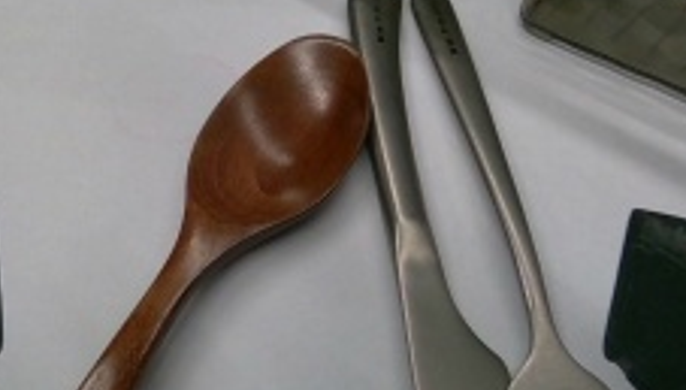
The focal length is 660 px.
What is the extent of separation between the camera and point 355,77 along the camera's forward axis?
0.177 m

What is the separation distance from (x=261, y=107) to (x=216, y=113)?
1.3 centimetres

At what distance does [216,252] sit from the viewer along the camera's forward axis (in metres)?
0.147

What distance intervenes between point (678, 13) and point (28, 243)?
0.582 feet

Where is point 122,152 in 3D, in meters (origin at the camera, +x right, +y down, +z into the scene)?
(-0.063, -0.012, 0.181)

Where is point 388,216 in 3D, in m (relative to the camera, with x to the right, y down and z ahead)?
(0.010, 0.005, 0.166)

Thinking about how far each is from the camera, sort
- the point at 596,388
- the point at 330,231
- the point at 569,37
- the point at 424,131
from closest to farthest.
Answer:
the point at 596,388, the point at 330,231, the point at 424,131, the point at 569,37

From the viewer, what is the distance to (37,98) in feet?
0.639

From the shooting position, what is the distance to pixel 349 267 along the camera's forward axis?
0.158 meters

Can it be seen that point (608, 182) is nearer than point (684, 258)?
No

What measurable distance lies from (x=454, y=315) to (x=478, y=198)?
3.6cm

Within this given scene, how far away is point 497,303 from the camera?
153 mm

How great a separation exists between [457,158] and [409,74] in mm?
36

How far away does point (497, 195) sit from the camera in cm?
16.8

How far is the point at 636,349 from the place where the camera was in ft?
0.302

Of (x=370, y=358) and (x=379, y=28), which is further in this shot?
(x=379, y=28)

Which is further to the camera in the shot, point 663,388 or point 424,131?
point 424,131

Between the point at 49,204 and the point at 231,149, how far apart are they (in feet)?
0.173

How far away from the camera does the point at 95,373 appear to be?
13.0 centimetres

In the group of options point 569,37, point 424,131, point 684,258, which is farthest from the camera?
point 569,37

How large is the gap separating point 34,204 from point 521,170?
0.424 feet

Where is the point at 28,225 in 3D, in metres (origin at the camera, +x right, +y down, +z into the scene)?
(-0.083, 0.008, 0.164)

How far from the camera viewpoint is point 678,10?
0.182 meters
